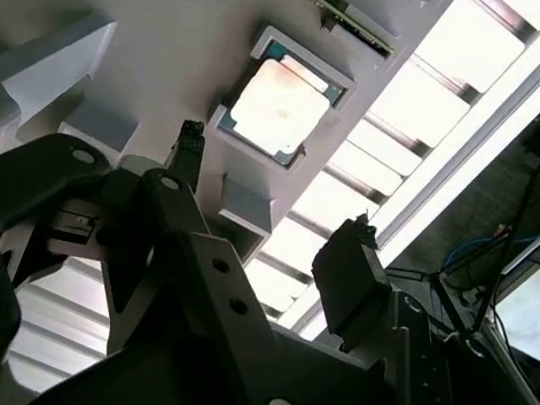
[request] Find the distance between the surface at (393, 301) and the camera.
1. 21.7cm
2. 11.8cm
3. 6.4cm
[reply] 2
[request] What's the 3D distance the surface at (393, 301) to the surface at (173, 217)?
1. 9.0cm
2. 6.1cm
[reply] 2
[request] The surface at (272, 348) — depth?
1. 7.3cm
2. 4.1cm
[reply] 1
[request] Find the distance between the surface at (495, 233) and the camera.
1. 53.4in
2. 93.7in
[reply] 1
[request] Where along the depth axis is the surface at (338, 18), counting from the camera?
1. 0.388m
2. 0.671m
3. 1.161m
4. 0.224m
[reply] 4
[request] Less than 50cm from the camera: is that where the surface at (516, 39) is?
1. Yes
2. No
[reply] 1
